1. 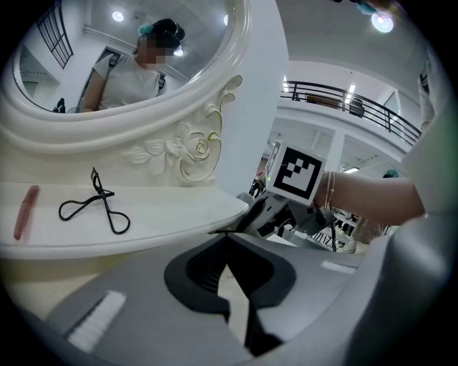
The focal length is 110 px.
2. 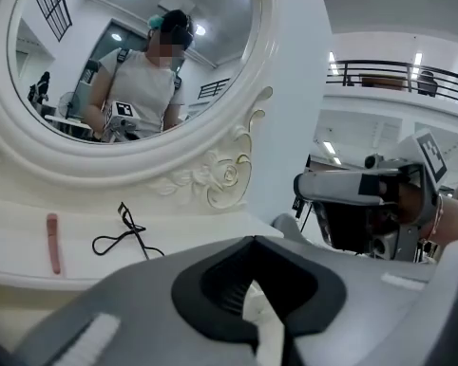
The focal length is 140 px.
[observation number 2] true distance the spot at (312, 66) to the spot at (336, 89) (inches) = 99.1
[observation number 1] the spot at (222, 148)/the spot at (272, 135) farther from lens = spot at (272, 135)
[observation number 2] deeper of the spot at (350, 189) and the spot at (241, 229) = spot at (241, 229)
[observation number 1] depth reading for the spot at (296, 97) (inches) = 86.9
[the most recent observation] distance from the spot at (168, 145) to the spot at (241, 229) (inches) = 8.4
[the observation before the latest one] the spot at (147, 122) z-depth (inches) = 5.0
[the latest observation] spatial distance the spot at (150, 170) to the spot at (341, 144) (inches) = 186.9
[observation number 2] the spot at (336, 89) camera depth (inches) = 74.6
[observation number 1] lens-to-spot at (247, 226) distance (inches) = 7.2
